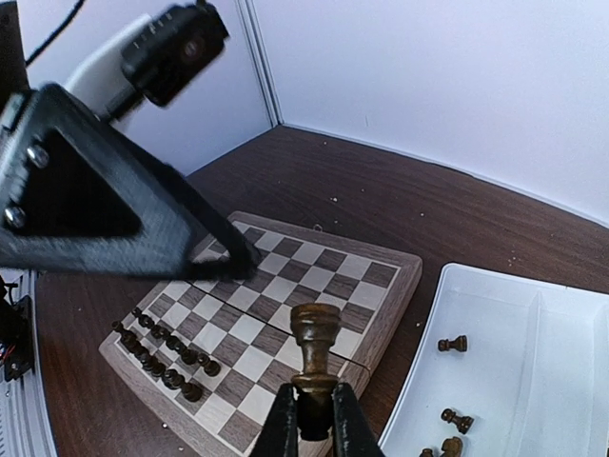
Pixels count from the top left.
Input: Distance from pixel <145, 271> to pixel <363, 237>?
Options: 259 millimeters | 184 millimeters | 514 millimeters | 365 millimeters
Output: 365 millimeters
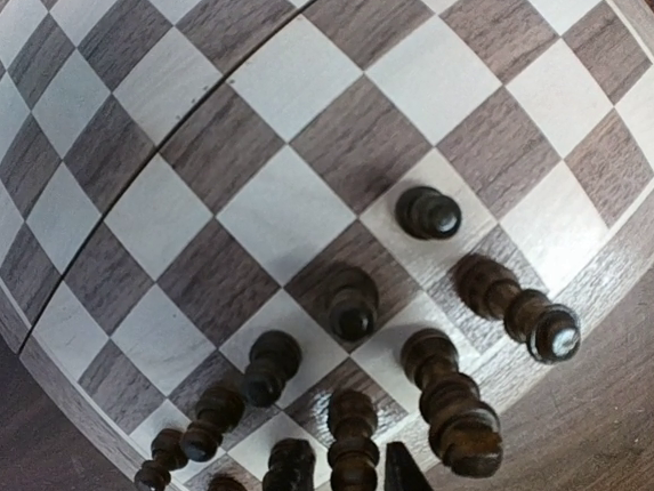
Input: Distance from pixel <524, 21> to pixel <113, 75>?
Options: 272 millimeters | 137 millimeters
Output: 137 millimeters
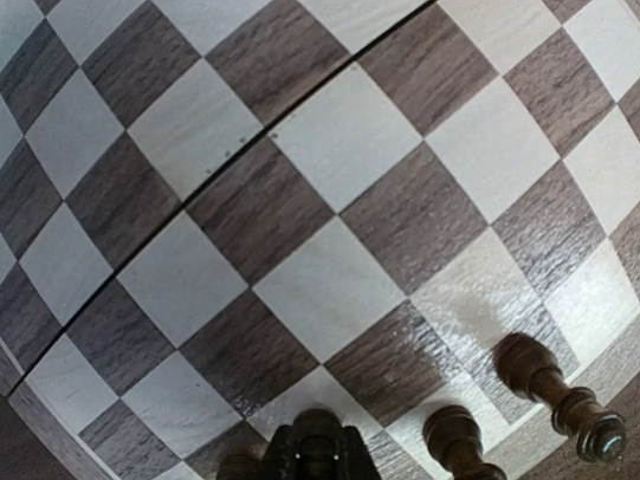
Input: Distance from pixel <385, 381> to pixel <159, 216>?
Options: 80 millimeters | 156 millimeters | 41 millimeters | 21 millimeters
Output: 80 millimeters
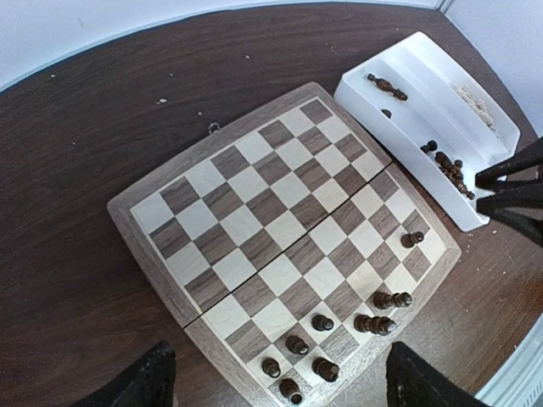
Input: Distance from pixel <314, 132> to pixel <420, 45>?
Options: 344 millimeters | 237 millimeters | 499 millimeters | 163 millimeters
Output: 344 millimeters
